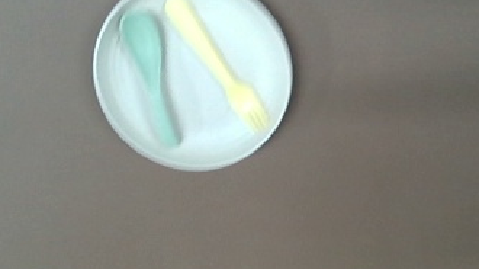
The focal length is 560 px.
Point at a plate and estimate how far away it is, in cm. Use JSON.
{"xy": [248, 37], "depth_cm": 56.3}
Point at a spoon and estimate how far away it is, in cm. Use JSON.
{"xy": [141, 37], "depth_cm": 56.1}
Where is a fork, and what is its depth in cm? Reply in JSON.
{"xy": [244, 102], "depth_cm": 58.4}
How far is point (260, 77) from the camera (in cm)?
57.6
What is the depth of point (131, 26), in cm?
55.8
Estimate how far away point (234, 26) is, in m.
0.561
